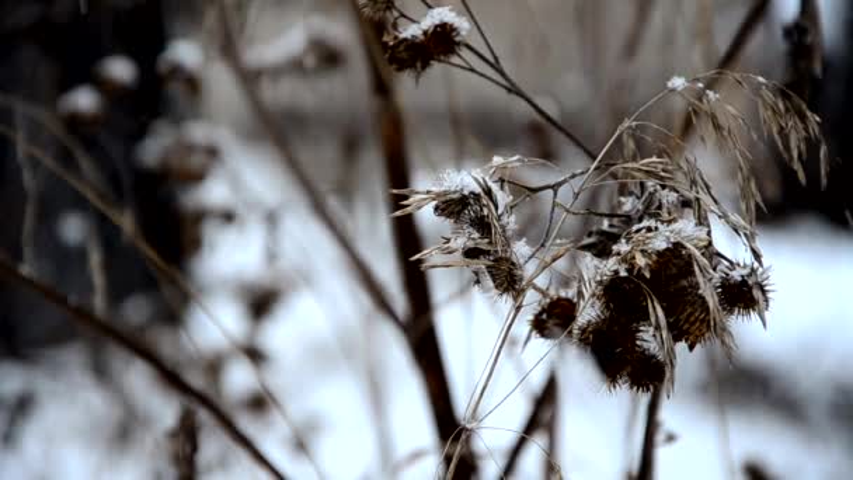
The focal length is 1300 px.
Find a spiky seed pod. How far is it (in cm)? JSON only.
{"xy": [742, 289], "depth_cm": 42.5}
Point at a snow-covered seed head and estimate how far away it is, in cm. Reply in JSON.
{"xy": [427, 41], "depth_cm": 48.3}
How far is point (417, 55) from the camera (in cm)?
48.5
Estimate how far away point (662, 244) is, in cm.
41.2
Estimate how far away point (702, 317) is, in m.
0.41
